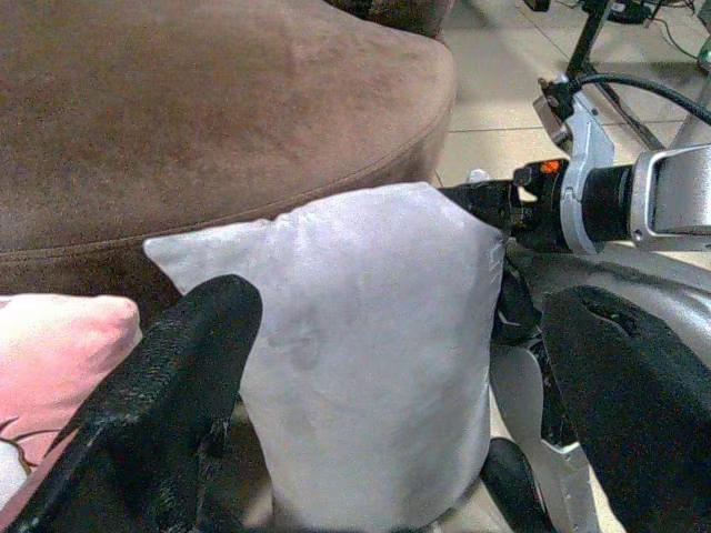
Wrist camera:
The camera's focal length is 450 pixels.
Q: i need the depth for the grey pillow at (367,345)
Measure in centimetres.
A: About 32.8 centimetres from the camera.
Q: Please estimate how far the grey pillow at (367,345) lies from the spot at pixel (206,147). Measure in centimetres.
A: It comes to 18.2 centimetres.
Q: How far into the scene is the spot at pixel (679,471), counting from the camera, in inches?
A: I'd estimate 2.4 inches.
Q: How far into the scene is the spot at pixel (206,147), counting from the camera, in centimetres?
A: Estimated at 31.9 centimetres.
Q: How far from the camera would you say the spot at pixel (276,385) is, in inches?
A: It's 12.9 inches away.
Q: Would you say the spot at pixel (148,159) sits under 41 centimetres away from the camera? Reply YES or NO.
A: YES
